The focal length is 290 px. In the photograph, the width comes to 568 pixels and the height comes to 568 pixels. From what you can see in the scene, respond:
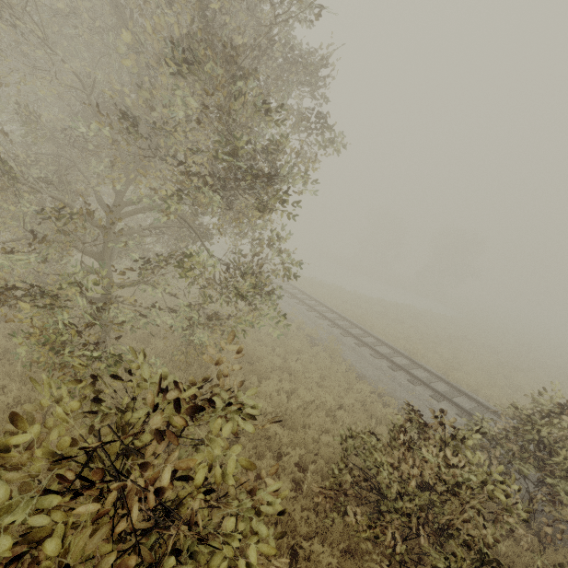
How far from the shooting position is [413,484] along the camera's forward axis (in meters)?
4.12

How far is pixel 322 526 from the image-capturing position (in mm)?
5763

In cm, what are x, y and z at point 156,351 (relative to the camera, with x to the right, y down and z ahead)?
(-394, 208, 912)

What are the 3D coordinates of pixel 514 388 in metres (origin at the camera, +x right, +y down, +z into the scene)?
(12.73, 5.81, 16.18)

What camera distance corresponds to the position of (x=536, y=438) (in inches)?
240

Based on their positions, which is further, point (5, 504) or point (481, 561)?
point (481, 561)

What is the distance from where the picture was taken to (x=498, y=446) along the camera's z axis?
708cm

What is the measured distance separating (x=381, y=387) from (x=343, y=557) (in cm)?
613

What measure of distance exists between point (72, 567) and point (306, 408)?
805cm

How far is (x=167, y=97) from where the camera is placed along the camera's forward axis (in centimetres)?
409

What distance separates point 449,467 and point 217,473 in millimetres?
4010

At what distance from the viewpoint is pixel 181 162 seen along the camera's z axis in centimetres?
422

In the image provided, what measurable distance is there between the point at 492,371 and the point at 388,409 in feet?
36.1

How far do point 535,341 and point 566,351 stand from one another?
3478mm

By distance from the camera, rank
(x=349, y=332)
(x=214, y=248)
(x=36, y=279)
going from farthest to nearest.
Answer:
(x=214, y=248), (x=349, y=332), (x=36, y=279)

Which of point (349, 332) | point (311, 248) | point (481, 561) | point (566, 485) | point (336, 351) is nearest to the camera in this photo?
point (481, 561)

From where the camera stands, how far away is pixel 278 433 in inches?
305

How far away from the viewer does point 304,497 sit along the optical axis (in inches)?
244

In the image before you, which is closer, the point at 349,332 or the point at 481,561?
the point at 481,561

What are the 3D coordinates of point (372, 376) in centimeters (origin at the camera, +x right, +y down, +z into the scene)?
(353, 371, 1171)

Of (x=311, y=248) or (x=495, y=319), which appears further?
(x=311, y=248)
